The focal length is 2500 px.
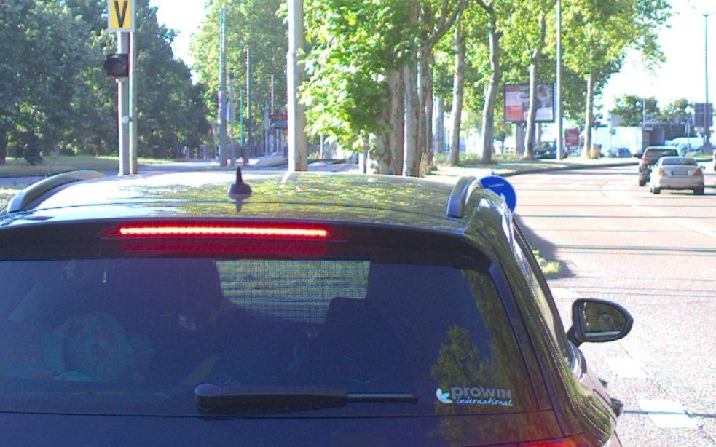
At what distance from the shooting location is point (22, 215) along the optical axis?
17.9ft

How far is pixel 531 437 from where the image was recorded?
486 cm

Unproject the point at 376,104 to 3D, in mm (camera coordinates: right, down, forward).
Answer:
(293, -1939, 40815)

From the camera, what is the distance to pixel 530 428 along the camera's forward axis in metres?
4.88

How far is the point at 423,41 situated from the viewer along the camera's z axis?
40.7 metres

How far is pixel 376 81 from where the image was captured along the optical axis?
40.7m

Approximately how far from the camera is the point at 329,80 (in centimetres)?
4092

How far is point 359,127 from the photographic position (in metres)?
40.7

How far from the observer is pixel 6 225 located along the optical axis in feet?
18.0

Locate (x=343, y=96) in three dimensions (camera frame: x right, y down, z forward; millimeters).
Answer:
(-240, -2059, 40793)

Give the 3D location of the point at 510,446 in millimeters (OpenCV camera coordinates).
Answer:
(295, 426, 4799)

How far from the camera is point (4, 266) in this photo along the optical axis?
516 centimetres
